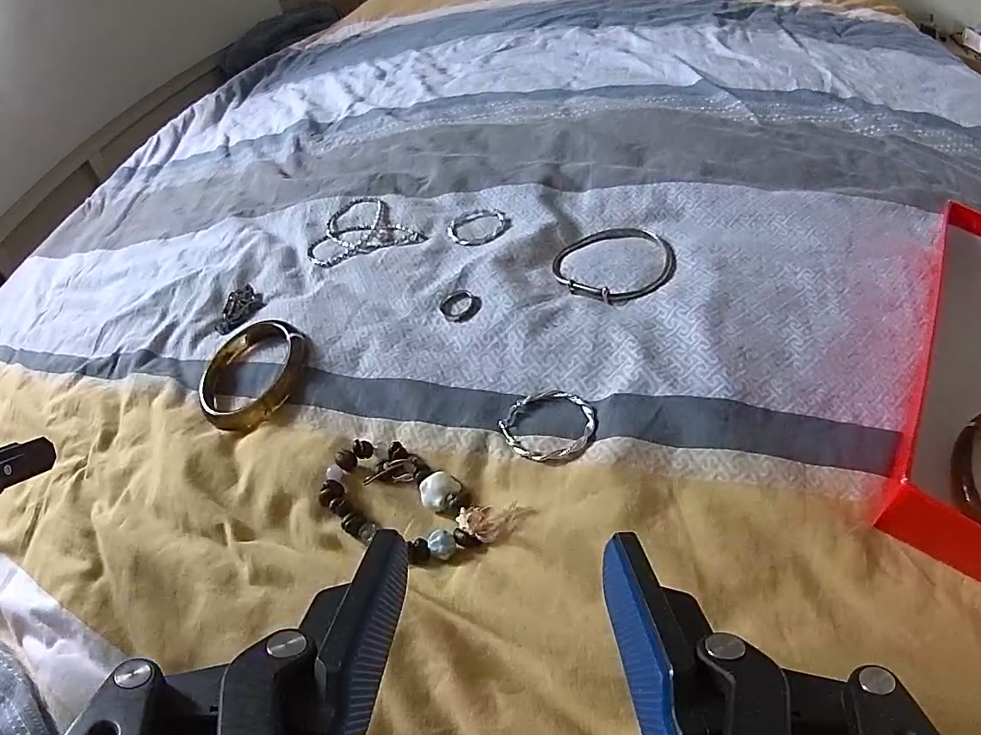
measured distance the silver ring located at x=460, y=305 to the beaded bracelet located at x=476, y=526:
14 centimetres
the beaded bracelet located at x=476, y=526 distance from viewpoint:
21 centimetres
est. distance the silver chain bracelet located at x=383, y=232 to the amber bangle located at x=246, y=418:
17 centimetres
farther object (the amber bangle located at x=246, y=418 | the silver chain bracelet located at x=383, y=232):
The silver chain bracelet
